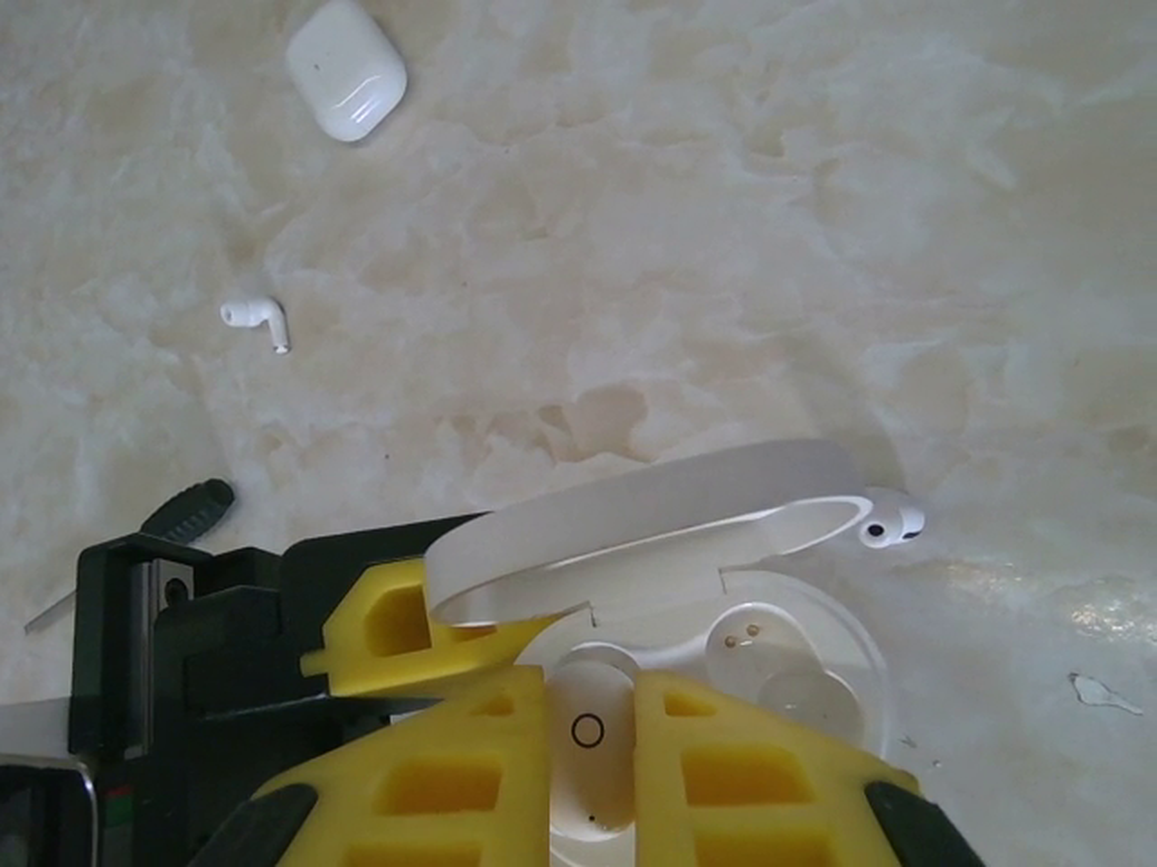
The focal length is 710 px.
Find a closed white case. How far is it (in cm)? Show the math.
Position in the image: (346, 69)
Endpoints: (309, 105), (382, 33)
Apparent size = √((382 − 309)² + (105 − 33)²) = 103 px
Physical size ≈ 4.2 cm
Depth = focal length × physical size / apparent size = 710 × 4.2 / 103 = 29.0 cm
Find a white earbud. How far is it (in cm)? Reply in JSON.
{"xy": [588, 725], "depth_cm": 8.7}
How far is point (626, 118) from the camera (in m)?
0.26
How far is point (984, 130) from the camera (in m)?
0.21
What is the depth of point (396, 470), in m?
0.28
